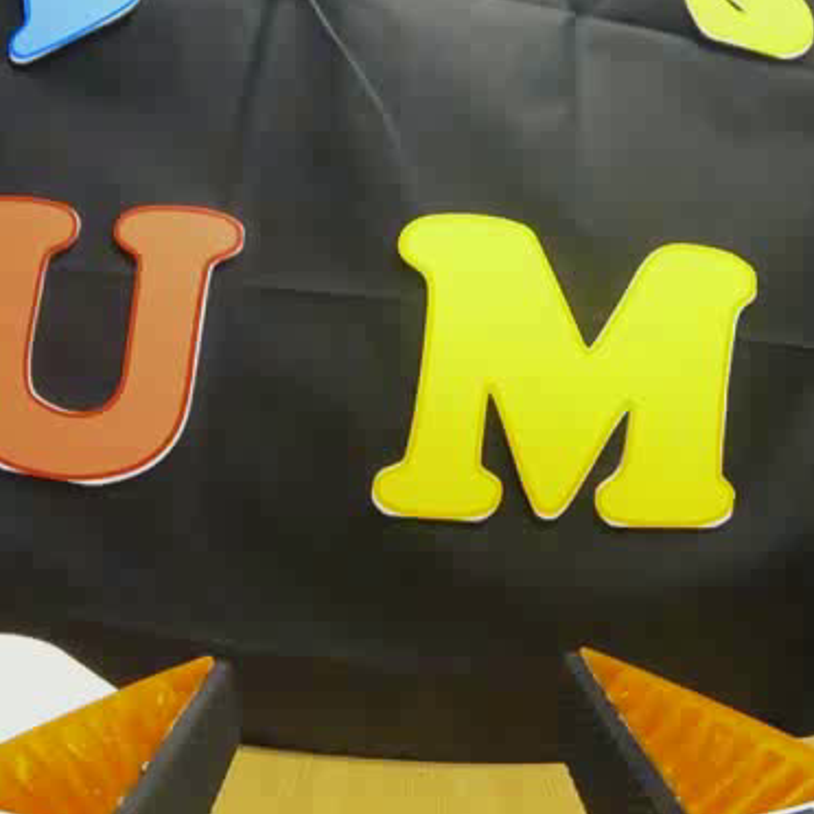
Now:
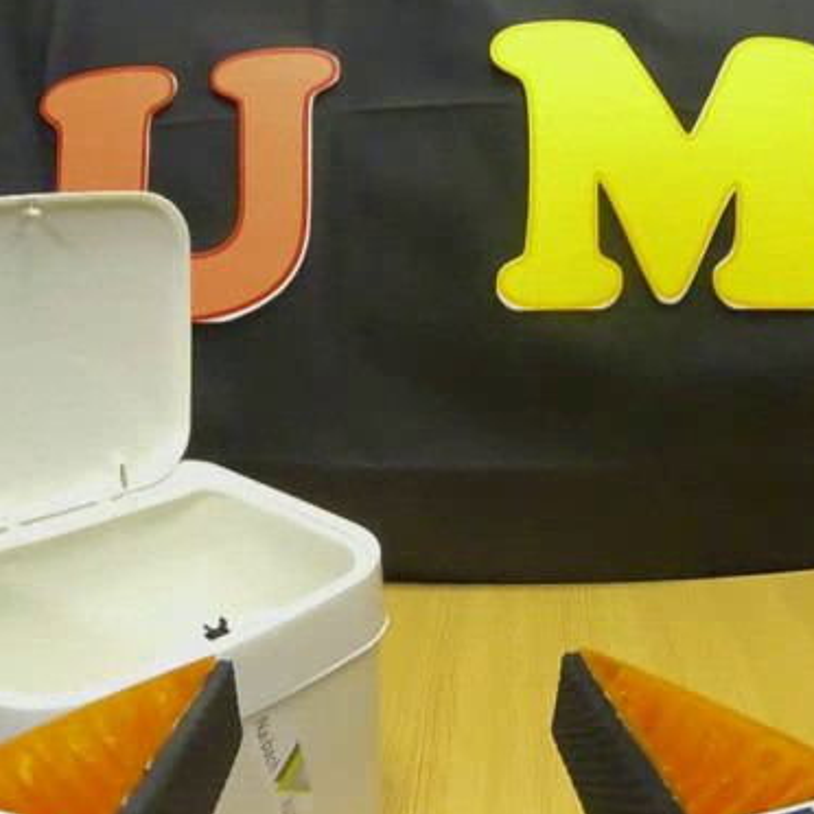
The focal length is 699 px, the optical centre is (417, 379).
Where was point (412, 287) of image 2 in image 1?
[287, 474]
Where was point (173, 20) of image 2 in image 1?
[91, 153]
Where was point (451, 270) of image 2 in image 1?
[329, 462]
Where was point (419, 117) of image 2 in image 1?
[316, 301]
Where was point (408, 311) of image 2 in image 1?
[280, 497]
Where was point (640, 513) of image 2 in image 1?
[495, 714]
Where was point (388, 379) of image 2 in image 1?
[246, 564]
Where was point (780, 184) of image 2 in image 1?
[675, 405]
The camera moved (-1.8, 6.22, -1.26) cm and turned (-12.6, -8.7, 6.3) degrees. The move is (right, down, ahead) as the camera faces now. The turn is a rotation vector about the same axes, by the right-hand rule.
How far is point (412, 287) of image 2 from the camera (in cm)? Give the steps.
In image 1: (287, 474)
Lens distortion: too large to triangulate
Depth ≈ 62.7 cm
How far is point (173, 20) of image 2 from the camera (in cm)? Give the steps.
In image 1: (91, 153)
Lens distortion: too large to triangulate
Depth ≈ 59.8 cm
